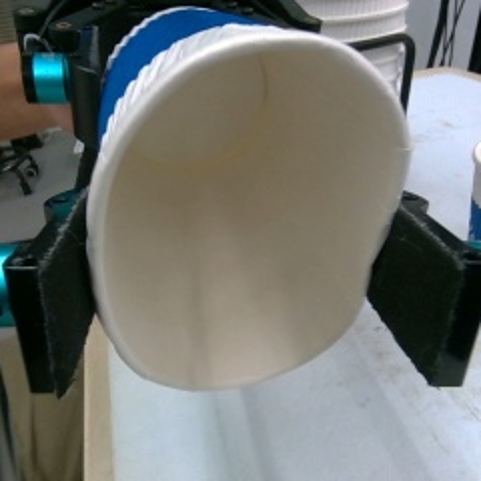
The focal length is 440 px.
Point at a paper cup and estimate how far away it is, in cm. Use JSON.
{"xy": [253, 161], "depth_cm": 15.1}
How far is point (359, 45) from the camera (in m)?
0.284
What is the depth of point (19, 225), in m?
1.657
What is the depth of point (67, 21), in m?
0.151
